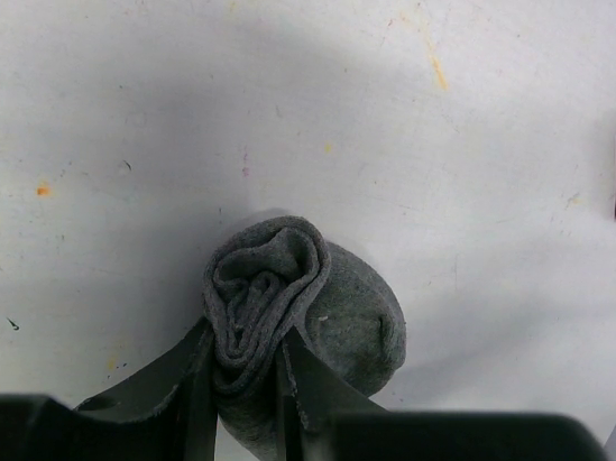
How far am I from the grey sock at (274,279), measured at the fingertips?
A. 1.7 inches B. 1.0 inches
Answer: B. 1.0 inches
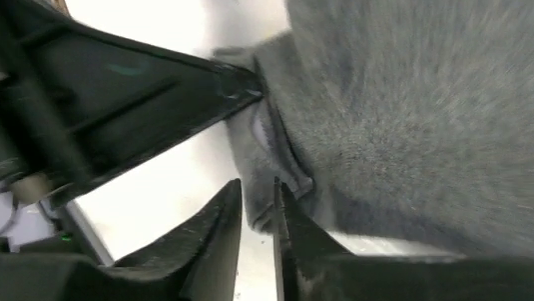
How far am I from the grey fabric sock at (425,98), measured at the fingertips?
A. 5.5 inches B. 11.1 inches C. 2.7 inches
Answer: C. 2.7 inches
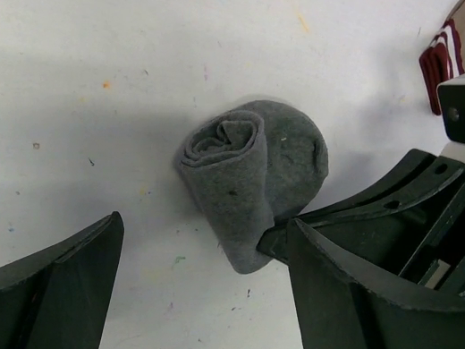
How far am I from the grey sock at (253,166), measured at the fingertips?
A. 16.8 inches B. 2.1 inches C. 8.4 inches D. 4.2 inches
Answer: B. 2.1 inches
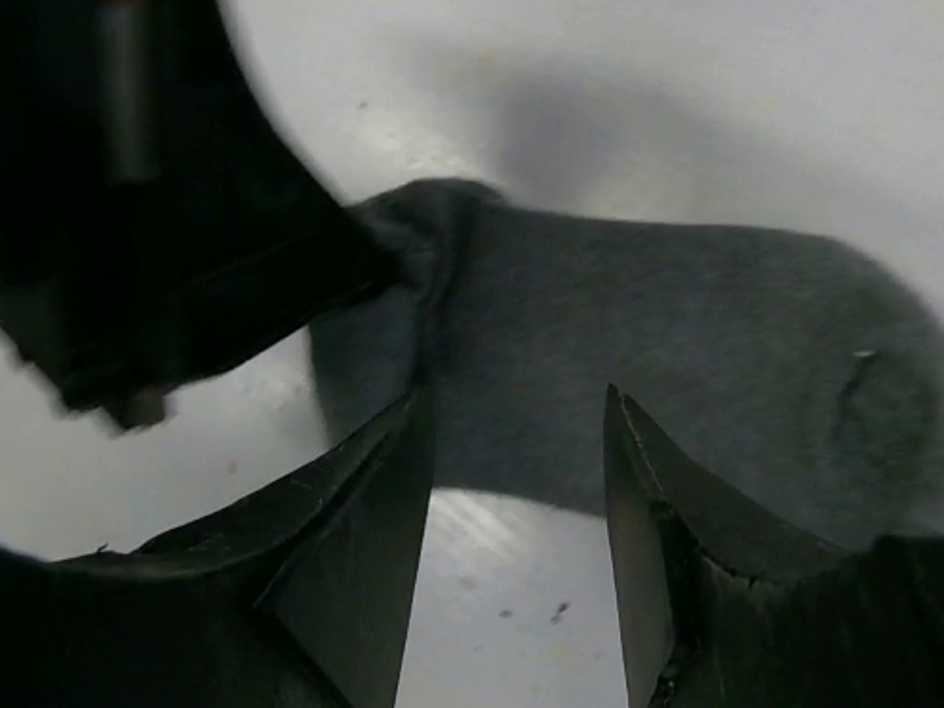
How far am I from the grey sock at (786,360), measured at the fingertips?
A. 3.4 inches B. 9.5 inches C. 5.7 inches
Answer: A. 3.4 inches
